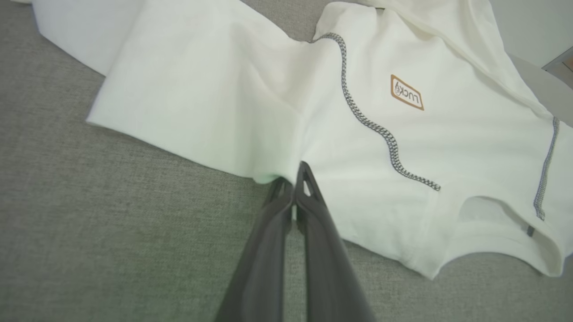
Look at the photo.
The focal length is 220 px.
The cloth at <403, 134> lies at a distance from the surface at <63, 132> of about 21.8 cm.
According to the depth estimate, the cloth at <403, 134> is 17.0 cm from the camera.
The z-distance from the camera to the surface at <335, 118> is 15.0 cm.
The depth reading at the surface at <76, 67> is 12.5 cm.
